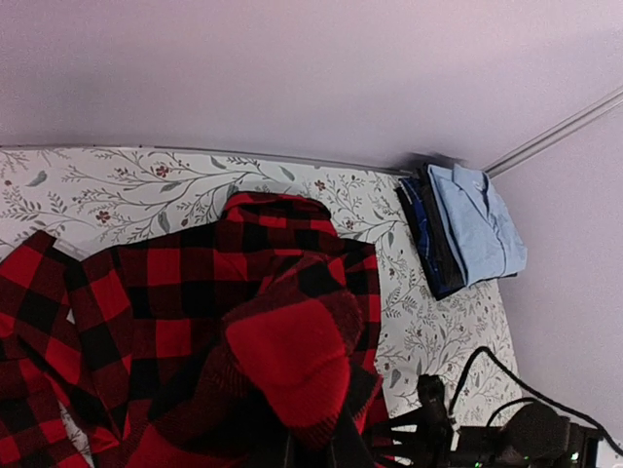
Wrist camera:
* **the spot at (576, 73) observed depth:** 0.411 meters
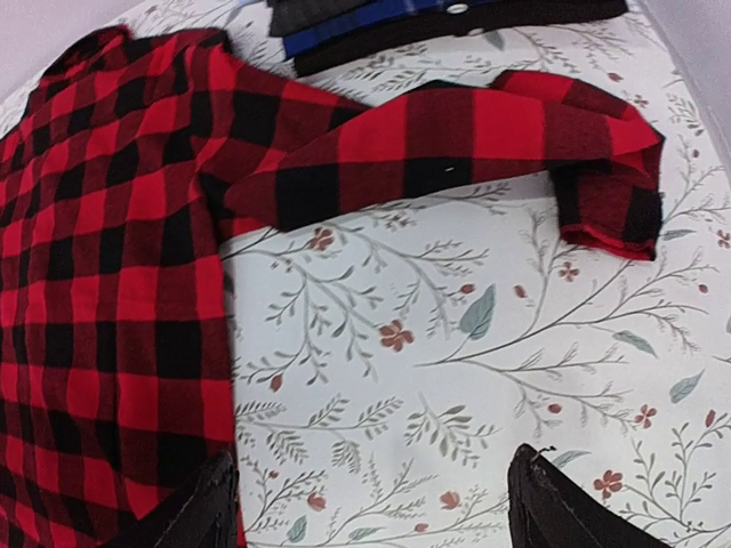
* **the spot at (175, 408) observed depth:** 0.237 meters
